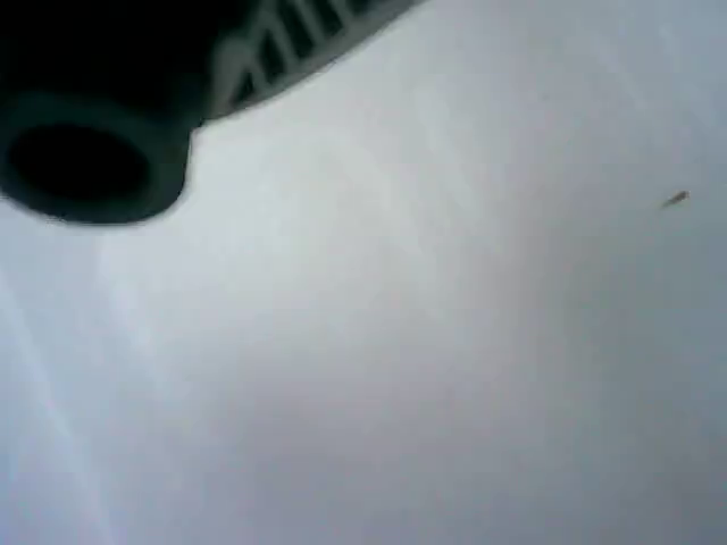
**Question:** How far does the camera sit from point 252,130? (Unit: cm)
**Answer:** About 19.6 cm.

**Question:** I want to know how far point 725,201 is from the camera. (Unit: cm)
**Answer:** About 18.7 cm.

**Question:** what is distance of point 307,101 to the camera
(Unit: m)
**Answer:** About 0.190 m.

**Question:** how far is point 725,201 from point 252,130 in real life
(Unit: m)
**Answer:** About 0.175 m.

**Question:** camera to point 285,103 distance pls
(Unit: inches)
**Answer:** About 7.5 in.

